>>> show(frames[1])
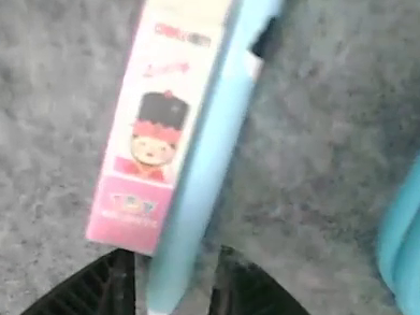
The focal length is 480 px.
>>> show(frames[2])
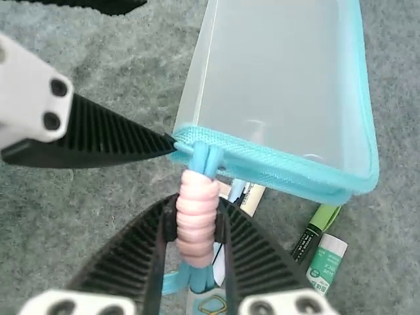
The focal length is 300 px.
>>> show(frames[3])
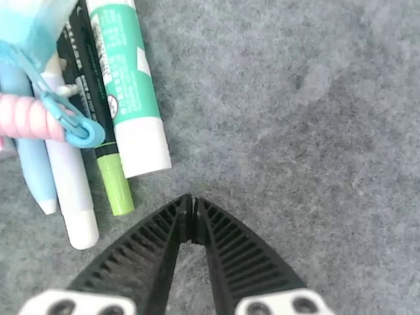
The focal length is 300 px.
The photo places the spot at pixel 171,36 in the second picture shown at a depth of 0.254 metres.
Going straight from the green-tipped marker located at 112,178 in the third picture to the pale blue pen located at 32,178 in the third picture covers 0.031 metres.
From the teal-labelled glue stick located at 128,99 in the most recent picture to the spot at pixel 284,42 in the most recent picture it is 0.082 metres.
